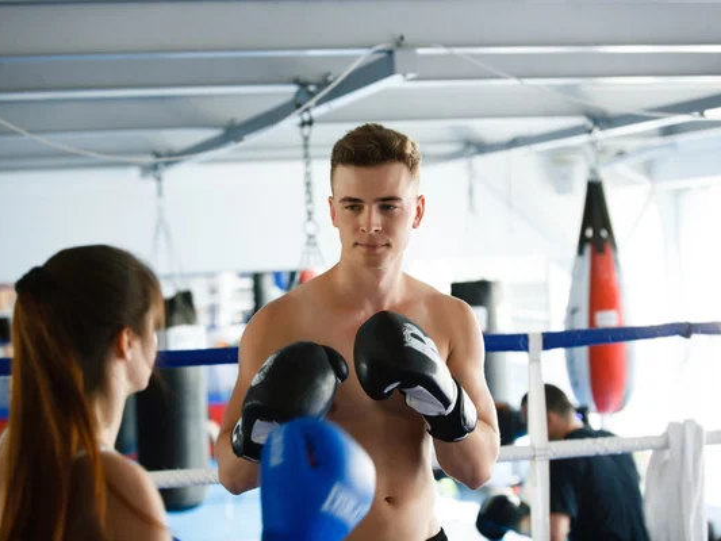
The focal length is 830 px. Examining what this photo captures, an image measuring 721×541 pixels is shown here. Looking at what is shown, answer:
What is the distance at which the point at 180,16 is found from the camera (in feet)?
9.10

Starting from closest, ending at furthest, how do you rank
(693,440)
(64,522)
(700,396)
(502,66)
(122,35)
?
(64,522), (693,440), (122,35), (502,66), (700,396)

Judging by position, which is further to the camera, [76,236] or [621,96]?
[76,236]

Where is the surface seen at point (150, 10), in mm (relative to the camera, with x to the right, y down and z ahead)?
(-701, -871, 2782)

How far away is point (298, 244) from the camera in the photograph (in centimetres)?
799

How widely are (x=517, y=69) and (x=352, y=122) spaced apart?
1500 millimetres

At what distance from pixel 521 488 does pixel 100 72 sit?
2725mm

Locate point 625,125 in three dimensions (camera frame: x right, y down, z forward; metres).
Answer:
(1.39, -0.76, 4.40)

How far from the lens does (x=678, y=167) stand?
7650mm

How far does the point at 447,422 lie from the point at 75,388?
64cm

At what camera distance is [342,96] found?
3320 mm

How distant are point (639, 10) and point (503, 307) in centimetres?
592

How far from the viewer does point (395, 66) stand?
2867 mm

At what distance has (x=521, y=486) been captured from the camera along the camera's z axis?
4.23 metres

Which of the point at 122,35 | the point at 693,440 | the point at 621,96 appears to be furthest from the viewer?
the point at 621,96

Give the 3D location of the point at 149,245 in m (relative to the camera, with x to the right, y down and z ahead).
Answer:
(-1.96, -0.23, 7.72)

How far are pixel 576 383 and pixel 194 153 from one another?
8.71 feet

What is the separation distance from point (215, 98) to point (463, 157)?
7.80 feet

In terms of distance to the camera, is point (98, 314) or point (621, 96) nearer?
point (98, 314)

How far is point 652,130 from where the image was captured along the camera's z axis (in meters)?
6.25

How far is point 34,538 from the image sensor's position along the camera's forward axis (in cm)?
92

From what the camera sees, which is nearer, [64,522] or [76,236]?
[64,522]

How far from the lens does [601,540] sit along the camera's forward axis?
2.58 meters
